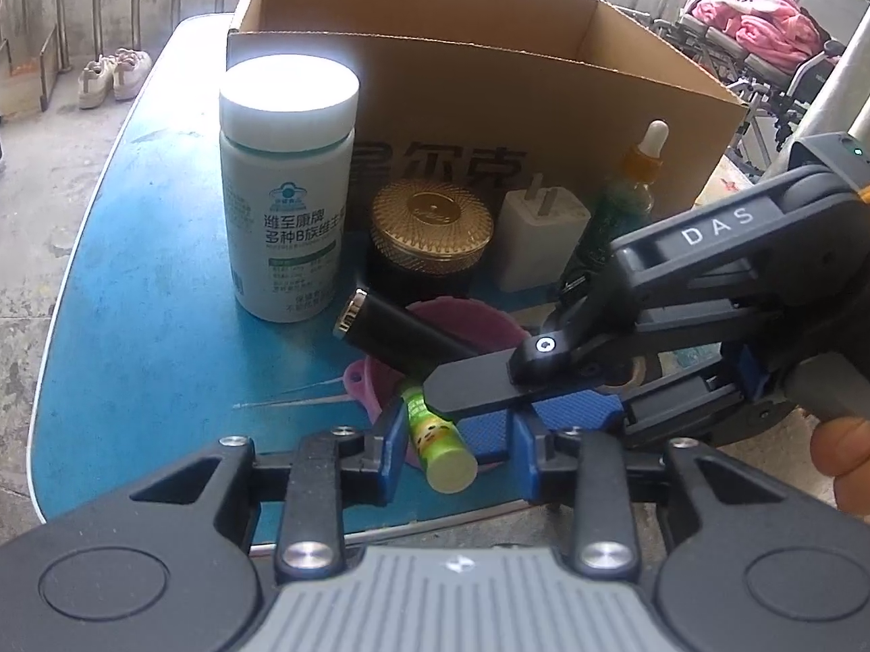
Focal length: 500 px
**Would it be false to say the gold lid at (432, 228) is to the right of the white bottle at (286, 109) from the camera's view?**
No

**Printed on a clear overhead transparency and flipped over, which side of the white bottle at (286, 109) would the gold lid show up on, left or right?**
Left

